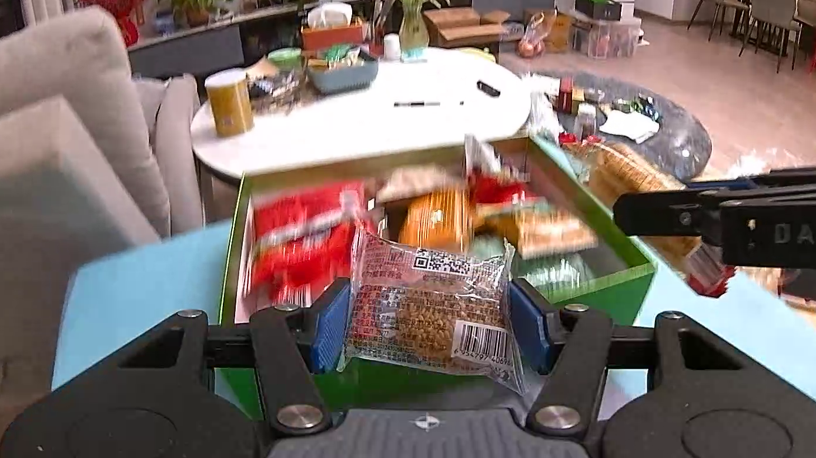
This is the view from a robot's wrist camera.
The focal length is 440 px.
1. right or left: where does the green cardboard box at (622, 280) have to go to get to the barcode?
left
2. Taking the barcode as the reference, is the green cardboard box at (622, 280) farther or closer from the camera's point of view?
farther
